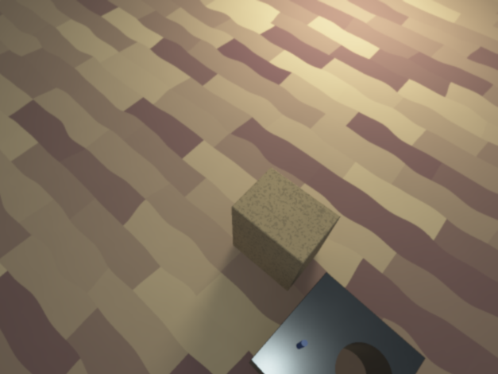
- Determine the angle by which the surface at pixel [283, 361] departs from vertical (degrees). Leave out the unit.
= 90
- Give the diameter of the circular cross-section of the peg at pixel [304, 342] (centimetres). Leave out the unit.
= 0.5
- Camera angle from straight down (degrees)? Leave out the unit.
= 31
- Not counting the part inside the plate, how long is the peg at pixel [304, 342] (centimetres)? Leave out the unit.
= 2.7
